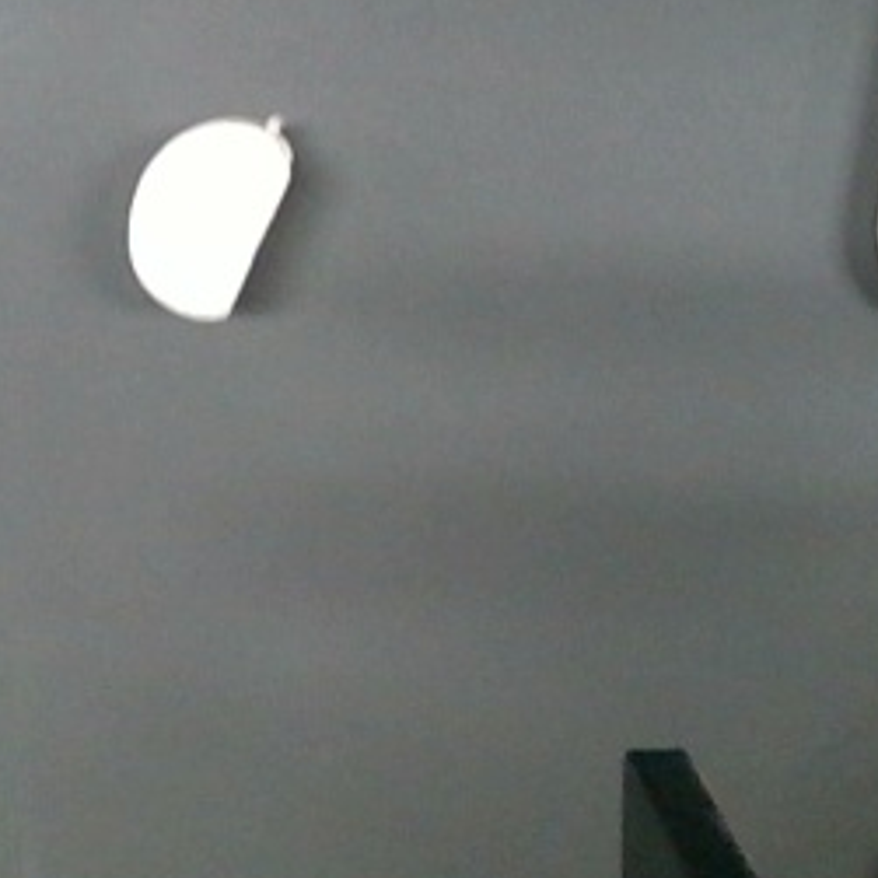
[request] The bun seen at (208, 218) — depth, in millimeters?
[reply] 425
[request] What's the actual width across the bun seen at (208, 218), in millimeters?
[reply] 41
